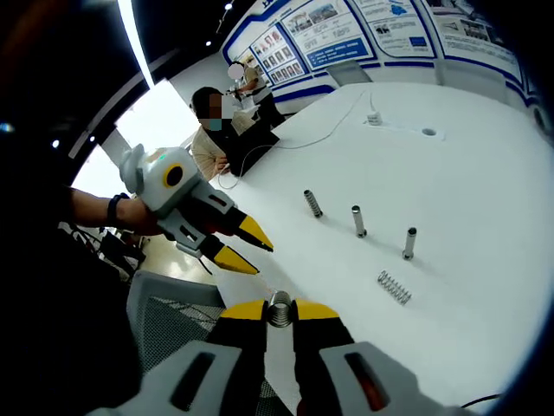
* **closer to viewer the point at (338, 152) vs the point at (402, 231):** point at (402, 231)
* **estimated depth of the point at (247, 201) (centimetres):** 48
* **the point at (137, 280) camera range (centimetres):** 22
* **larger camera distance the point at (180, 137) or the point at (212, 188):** point at (180, 137)
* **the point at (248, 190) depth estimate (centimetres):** 52
